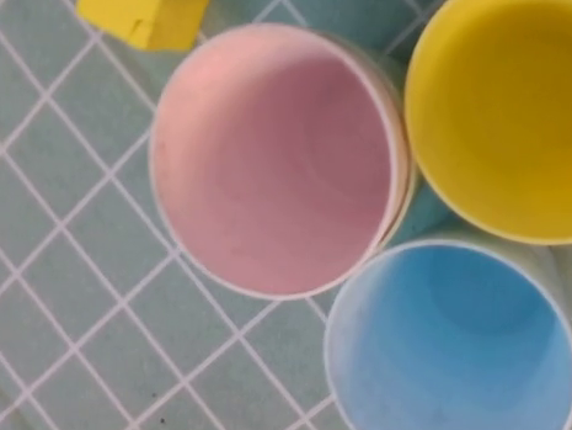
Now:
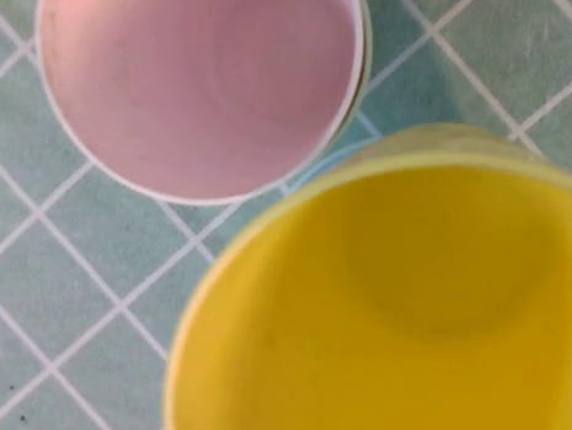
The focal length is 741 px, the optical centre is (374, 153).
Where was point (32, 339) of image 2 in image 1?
[170, 356]
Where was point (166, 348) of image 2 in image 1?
[276, 372]
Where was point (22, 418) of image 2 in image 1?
[163, 420]
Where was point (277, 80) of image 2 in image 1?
[362, 156]
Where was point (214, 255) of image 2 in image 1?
[314, 298]
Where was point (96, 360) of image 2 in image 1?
[220, 378]
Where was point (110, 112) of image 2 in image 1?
[209, 212]
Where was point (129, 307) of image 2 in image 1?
[246, 336]
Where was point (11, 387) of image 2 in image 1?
[155, 394]
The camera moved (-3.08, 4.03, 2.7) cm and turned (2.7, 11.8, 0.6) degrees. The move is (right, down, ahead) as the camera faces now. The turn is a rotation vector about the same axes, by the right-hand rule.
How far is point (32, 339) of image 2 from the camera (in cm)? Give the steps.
In image 1: (170, 356)
Lens distortion: small
Corrected for the turn = (170, 356) rotated by (-2.7, -11.8, -0.6) degrees = (-9, 416)
Shift in y = 416 − 339 = 77 px
Pixels from centre = 416 − 153 = 263 px
Depth = (focal length × move down − pixels from centre × move ahead) / shift = (741 × 4.03 − 263 × 2.7) / 77 = (2986.23 − 710.1) / 77 = 2276.13 / 77 = 29.6 cm
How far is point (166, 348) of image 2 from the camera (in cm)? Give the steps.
In image 1: (276, 372)
Lens distortion: small
Corrected for the turn = (276, 372) rotated by (-2.7, -11.8, -0.6) degrees = (114, 425)
Shift in y = 425 − 348 = 77 px
Pixels from centre = 425 − 153 = 272 px
Depth = (focal length × move down − pixels from centre × move ahead) / shift = (741 × 4.03 − 272 × 2.7) / 77 = (2986.23 − 734.4) / 77 = 2251.83 / 77 = 29.2 cm
